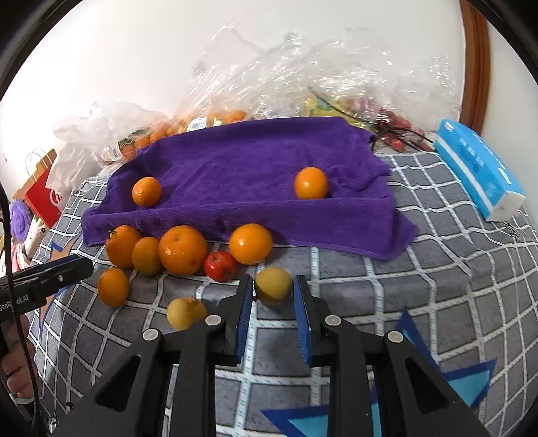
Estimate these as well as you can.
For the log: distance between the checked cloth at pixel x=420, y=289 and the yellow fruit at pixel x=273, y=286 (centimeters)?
10.2 cm
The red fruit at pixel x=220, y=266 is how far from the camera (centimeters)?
14.9 cm
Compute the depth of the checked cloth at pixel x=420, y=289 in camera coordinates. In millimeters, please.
112 mm
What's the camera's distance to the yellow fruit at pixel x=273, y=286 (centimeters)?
11.4 cm
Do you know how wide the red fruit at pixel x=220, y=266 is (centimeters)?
2.5 cm
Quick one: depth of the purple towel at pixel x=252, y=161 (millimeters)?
268 mm
